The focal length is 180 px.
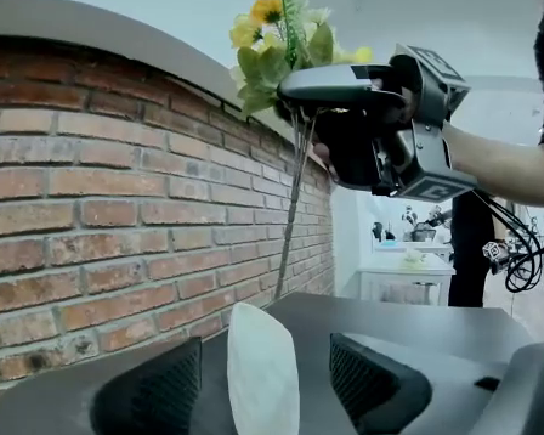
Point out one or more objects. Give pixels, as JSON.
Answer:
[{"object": "vase", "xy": [265, 383]}, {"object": "thin stem", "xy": [292, 215]}]

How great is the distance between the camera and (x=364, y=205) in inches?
58.00

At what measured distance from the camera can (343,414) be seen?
0.542 ft

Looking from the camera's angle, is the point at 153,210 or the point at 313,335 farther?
the point at 313,335

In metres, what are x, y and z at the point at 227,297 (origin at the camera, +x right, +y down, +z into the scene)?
(-0.129, 0.227, 0.485)

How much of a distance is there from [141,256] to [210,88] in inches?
18.28

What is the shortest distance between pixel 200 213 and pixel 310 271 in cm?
70.7

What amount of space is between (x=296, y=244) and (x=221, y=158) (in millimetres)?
520

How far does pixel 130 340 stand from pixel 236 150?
1.954 ft

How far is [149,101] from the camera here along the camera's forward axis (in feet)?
1.20

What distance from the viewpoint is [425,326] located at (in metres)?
0.36

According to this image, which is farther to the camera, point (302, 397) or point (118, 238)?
point (118, 238)

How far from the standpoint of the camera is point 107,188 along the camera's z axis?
0.28 meters

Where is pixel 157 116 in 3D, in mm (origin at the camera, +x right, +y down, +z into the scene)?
(-269, -253, 382)

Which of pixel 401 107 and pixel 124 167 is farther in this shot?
pixel 124 167

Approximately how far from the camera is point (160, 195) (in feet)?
1.23

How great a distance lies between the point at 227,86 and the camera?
1.513ft

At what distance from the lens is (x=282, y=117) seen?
17.4 centimetres
